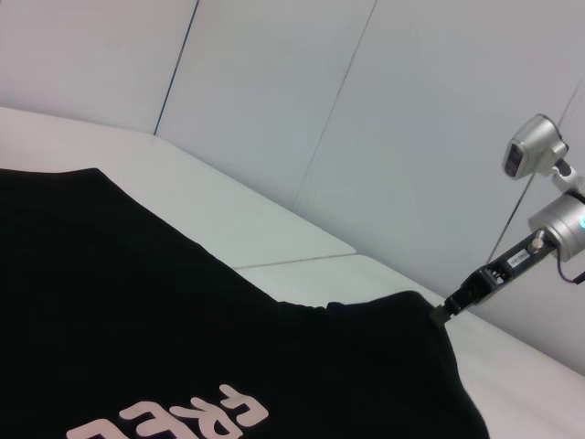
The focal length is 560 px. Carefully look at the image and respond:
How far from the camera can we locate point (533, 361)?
0.80 m

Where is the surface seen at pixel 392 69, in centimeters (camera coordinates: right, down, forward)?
(18.3, -26.5, 96.6)

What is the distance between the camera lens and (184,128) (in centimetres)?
120.3

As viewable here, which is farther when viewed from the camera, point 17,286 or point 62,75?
point 62,75

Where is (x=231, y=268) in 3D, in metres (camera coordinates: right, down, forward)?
(-0.065, 0.054, 0.669)

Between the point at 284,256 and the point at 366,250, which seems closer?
the point at 284,256

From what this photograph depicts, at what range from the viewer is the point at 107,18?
104.6 centimetres

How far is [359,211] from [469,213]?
0.19 meters

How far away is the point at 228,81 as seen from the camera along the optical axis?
113.8cm

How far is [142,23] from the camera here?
43.14 inches

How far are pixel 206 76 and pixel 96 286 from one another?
0.75m

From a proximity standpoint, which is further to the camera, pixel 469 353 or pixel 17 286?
pixel 469 353

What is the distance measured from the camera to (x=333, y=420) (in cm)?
44.7

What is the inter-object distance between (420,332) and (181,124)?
80.4 centimetres

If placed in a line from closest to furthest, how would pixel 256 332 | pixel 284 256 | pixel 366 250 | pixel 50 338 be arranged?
pixel 50 338 → pixel 256 332 → pixel 284 256 → pixel 366 250

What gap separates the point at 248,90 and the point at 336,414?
2.601 ft

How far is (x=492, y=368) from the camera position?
0.71 metres

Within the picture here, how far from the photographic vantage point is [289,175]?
1.08 m

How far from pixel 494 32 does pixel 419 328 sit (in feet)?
1.80

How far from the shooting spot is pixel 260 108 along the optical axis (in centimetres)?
110.4

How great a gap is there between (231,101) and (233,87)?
0.03 m

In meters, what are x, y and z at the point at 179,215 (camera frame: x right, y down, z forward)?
(-0.152, -0.011, 0.793)

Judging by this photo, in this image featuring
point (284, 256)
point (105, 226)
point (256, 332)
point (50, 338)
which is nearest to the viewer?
point (50, 338)
